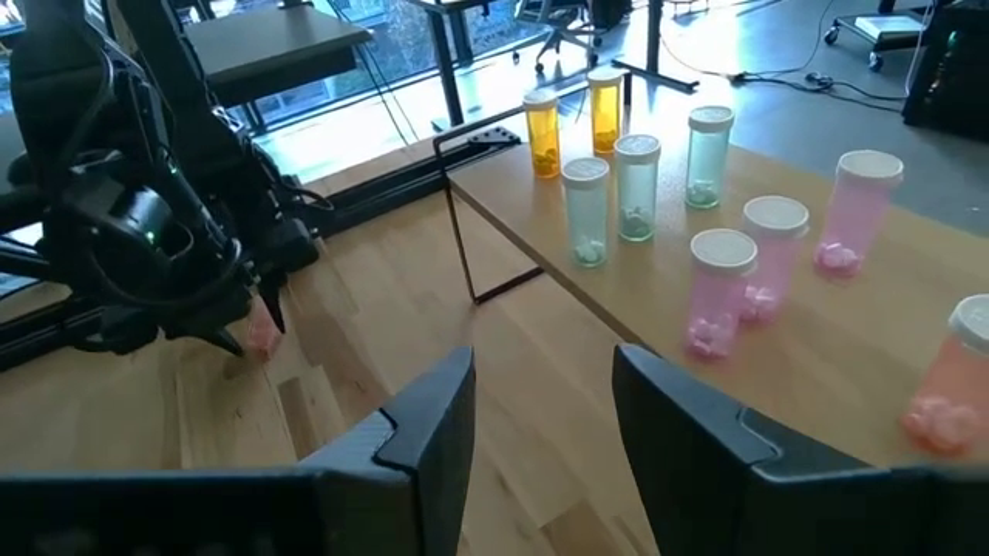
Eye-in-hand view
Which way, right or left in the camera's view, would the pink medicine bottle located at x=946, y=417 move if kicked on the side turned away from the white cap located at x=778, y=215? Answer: Left
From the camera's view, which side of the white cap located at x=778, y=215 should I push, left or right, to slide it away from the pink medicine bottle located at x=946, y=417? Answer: Right
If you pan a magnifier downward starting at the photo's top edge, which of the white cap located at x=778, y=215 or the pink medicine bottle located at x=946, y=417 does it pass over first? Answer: The white cap
